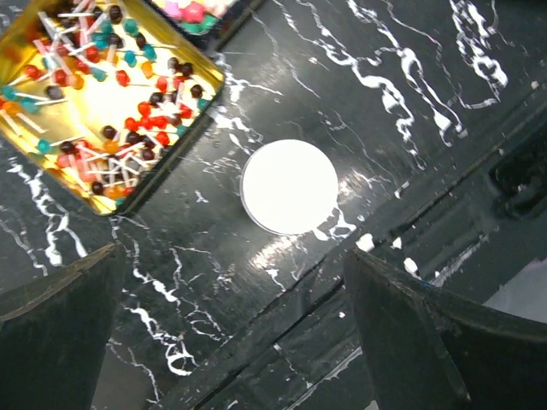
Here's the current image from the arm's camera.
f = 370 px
- The surface at (x=414, y=304) and the surface at (x=149, y=392): which of them is farther from the lens?
- The surface at (x=149, y=392)
- Give me the depth of the surface at (x=518, y=295). Measure in millimeters.
- 431 mm
- Estimate, in the real 3D scene, the distance from the surface at (x=535, y=185) to the surface at (x=518, y=295). Measure in millimeters.
- 122 mm
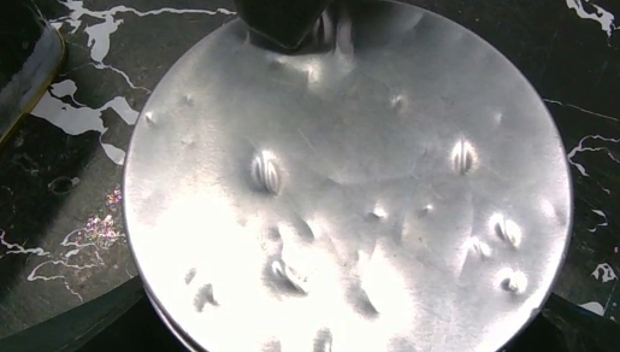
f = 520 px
- Give me the depth of the surface at (x=530, y=107). Measure in millimeters.
- 98 mm
- Estimate, in the real 3D scene, the distance from the surface at (x=329, y=327) to the surface at (x=530, y=107). Measure in millimeters.
- 56 mm
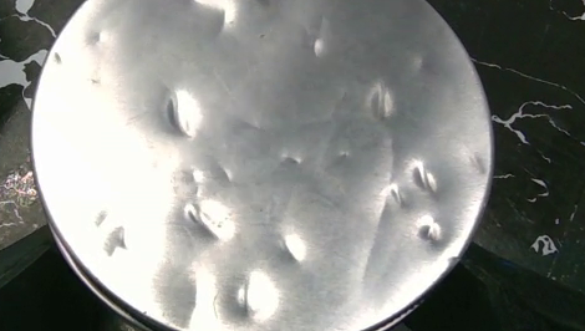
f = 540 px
- Give me the depth of the surface at (x=406, y=212). Measure in millimeters.
- 90 mm
- Estimate, in the real 3D scene, the distance from the surface at (x=269, y=49) to the surface at (x=406, y=212). Measure in millimeters.
- 38 mm
